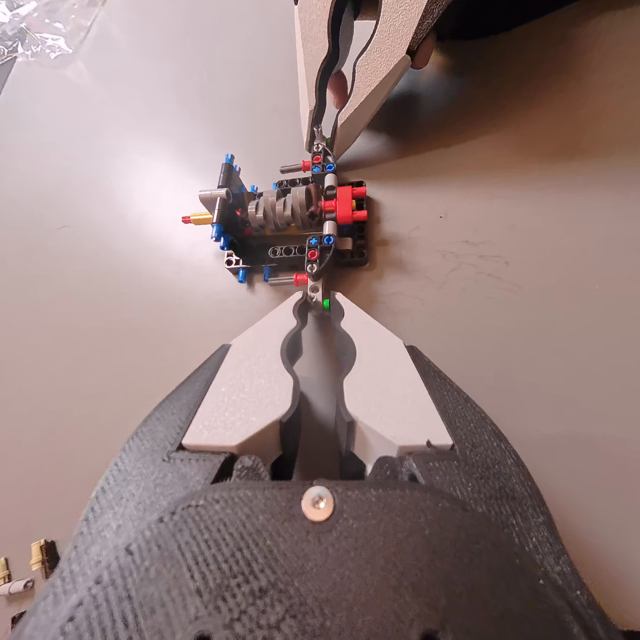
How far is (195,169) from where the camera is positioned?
20.6 cm

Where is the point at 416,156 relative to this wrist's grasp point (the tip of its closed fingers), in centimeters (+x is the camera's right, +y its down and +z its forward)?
(6.5, -9.5, 2.7)

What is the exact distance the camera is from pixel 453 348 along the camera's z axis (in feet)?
0.465

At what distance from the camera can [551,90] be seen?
0.178 metres

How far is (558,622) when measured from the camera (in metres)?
0.038

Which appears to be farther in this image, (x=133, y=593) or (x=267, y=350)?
(x=267, y=350)

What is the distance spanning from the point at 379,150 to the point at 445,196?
0.188ft

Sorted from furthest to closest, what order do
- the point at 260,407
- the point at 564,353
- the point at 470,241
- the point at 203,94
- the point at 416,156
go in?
1. the point at 203,94
2. the point at 416,156
3. the point at 470,241
4. the point at 564,353
5. the point at 260,407

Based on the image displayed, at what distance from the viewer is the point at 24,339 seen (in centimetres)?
18.3

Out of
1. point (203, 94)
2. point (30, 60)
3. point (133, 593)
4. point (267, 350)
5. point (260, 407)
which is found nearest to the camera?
point (133, 593)

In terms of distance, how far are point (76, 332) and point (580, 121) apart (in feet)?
1.153

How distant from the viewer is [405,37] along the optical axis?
0.434 ft

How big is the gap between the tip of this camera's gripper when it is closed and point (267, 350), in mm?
67

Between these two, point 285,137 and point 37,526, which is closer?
point 37,526

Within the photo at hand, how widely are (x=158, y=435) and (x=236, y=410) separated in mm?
19

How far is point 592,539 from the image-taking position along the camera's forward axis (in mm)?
111

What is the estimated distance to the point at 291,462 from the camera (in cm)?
13.6

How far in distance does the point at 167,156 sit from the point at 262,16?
0.554 feet

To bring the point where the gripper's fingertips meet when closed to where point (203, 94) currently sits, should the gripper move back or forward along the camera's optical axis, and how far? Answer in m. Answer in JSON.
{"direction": "forward", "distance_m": 0.077}

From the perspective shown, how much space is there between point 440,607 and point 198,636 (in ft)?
0.112

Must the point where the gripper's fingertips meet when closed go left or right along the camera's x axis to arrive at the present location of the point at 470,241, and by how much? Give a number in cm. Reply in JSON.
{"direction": "right", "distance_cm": 8.8}

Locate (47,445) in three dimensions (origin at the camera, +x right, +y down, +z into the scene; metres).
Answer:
(-0.160, 0.074, 0.158)

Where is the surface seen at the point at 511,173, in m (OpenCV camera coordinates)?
(0.118, -0.091, 0.166)

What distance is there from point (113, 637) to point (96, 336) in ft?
0.606

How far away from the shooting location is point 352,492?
5.2cm

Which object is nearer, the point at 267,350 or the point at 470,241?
the point at 267,350

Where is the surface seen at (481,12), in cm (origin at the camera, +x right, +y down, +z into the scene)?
(11.5, -21.9, 19.1)
